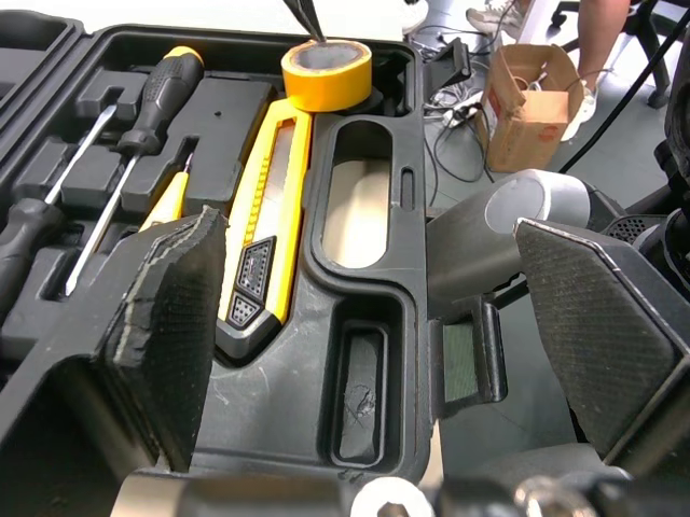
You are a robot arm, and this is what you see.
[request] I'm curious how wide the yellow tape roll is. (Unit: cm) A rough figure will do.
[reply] approx. 5 cm
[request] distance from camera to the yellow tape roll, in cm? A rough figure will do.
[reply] approx. 21 cm
